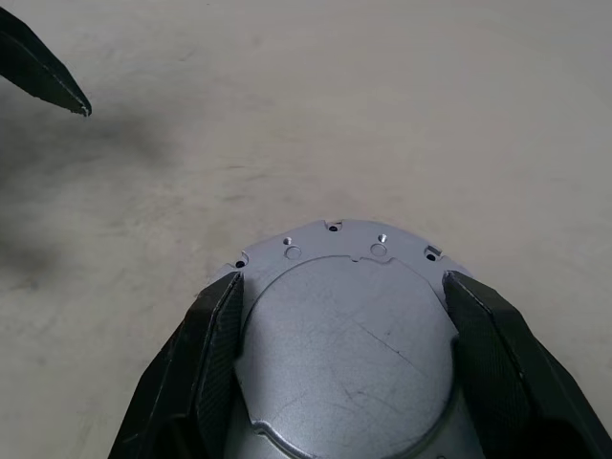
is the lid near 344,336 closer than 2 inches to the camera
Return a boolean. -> False
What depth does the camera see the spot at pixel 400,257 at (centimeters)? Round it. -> About 11 centimeters
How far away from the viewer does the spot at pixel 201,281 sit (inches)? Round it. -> About 5 inches
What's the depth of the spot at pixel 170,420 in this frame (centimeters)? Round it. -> About 6 centimeters
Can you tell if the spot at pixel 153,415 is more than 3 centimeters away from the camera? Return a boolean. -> True
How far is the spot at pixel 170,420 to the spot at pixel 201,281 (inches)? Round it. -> About 3 inches
